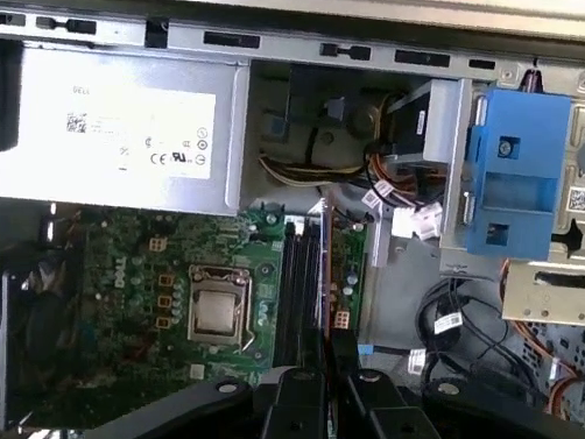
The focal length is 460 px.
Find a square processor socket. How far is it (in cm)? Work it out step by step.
Location: (218, 290)
Opposite edges: (220, 343), (222, 267)
Apparent size = sqrt((222 - 220)**2 + (343 - 267)**2) = 76 px
True size ~ 6.5 cm
Depth = focal length * true size / apparent size = 460 * 6.5 / 76 = 39.3 cm
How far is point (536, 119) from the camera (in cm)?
22.3
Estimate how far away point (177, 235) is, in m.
0.384
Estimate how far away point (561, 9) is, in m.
0.211
